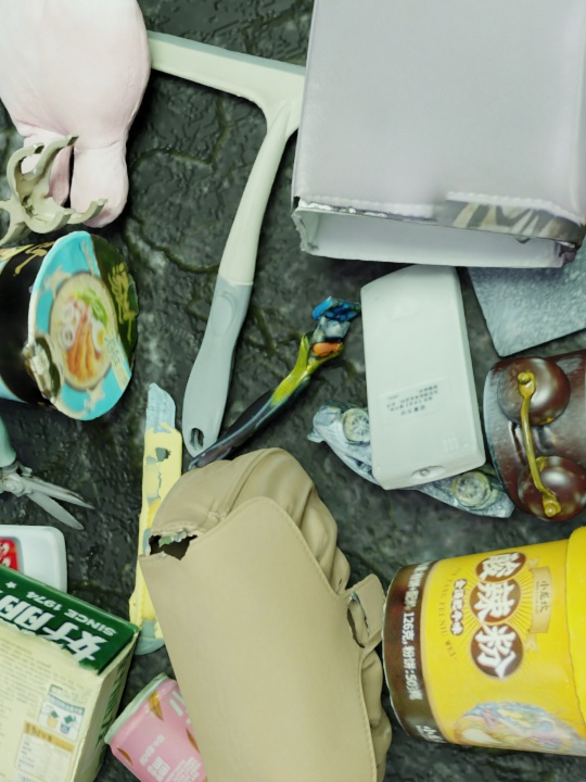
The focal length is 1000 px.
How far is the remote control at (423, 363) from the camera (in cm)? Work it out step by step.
Edge pixels: (403, 268), (431, 482)
Physical size across the line of sight ~ 11.5 cm
Size in pixels = sqrt((431 - 403)**2 + (482 - 268)**2) = 216 px
Depth = focal length * physical size / size in pixels = 1000 * 11.5 / 216 = 53.2 cm
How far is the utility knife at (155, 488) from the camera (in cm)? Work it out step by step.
Edge pixels: (167, 392), (144, 654)
Physical size across the line of sight ~ 16.7 cm
Size in pixels = sqrt((167 - 144)**2 + (654 - 392)**2) = 263 px
Depth = focal length * physical size / size in pixels = 1000 * 16.7 / 263 = 63.5 cm
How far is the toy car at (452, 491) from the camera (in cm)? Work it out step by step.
Edge pixels: (314, 414), (508, 517)
Physical size across the line of sight ~ 12.2 cm
Size in pixels = sqrt((508 - 314)**2 + (517 - 414)**2) = 220 px
Depth = focal length * physical size / size in pixels = 1000 * 12.2 / 220 = 55.5 cm
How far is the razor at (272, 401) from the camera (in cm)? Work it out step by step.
Edge pixels: (340, 299), (203, 466)
Physical size across the line of sight ~ 12.5 cm
Size in pixels = sqrt((340 - 203)**2 + (466 - 299)**2) = 216 px
Depth = focal length * physical size / size in pixels = 1000 * 12.5 / 216 = 57.9 cm
